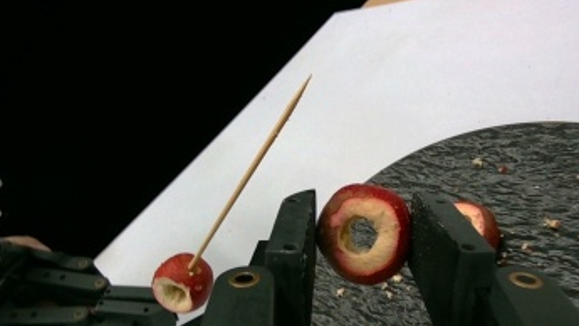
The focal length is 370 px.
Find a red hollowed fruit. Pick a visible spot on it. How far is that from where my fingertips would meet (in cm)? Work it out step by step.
Where the fingertips would meet: at (363, 220), depth ~ 11.2 cm
Red hollowed fruit: at (363, 204), depth ~ 9.8 cm
Ahead = object depth - fingertip depth = 9.8 - 11.2 = -1.4 cm
Right of the fingertips ~ -0.1 cm
Down from the fingertips ~ -0.5 cm
Total distance = sqrt(ahead**2 + right**2 + down**2) = sqrt((-1.4)**2 + (-0.1)**2 + (-0.5)**2) = 1.5 cm
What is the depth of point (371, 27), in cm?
44.7
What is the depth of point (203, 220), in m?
0.366
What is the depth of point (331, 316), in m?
0.193
